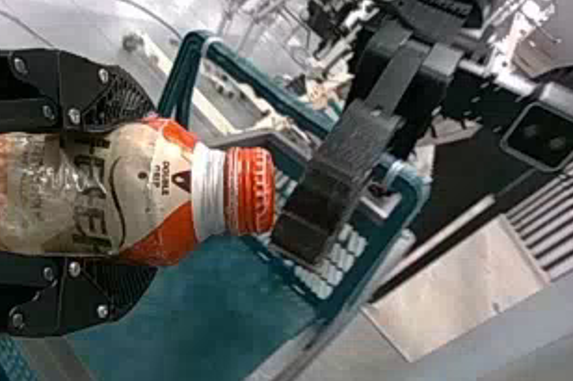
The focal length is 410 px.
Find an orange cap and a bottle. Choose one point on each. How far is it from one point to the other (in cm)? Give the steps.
Orange cap: at (250, 194), depth ≈ 14.7 cm
Bottle: at (129, 194), depth ≈ 13.4 cm
Gap across the image ≈ 3.9 cm
Depth gap = 14.7 - 13.4 = 1.3 cm
Total distance = √(gap across the image² + depth gap²) = √(3.9² + 1.3²) = 4.1 cm
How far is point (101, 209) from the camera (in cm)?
13.5
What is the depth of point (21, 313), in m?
0.11
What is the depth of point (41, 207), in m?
0.14
